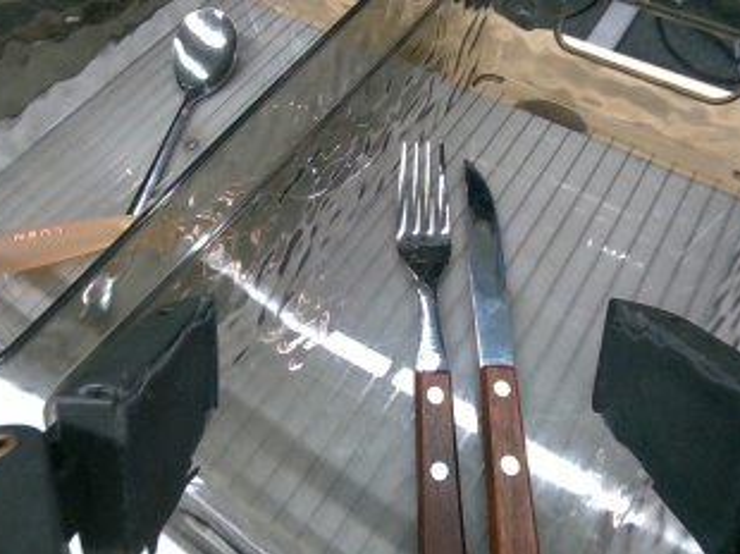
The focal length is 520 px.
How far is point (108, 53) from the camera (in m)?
0.29
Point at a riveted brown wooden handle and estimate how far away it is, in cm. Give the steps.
Pixel: (442, 533)
Opposite edges: (418, 474), (456, 471)
Apparent size = √((456 − 418)² + (474 − 471)²) = 38 px
Actual size ≈ 1.3 cm
Distance = focal length × actual size ÷ apparent size = 520 × 1.3 ÷ 38 = 17.8 cm
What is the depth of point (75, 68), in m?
0.28
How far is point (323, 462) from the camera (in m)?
0.19
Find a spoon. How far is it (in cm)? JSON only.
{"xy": [22, 249], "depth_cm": 22.2}
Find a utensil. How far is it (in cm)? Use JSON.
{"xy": [509, 476], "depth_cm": 17.6}
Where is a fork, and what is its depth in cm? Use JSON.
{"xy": [423, 204], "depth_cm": 24.3}
